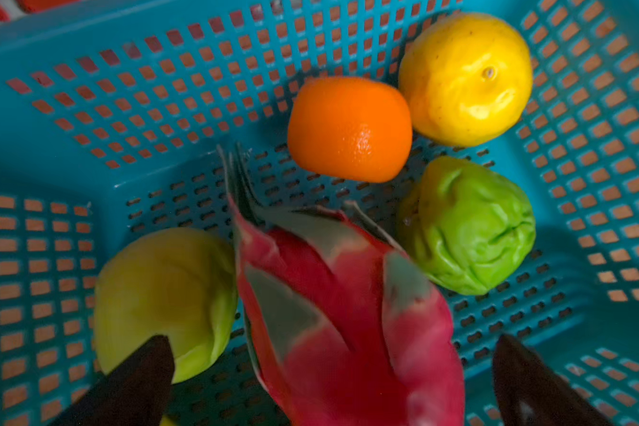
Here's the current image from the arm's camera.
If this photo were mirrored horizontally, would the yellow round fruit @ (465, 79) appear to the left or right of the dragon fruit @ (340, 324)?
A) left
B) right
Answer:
A) left
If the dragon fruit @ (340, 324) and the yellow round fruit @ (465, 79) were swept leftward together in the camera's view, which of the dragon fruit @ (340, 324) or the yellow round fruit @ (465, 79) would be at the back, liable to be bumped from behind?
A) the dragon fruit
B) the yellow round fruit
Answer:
B) the yellow round fruit
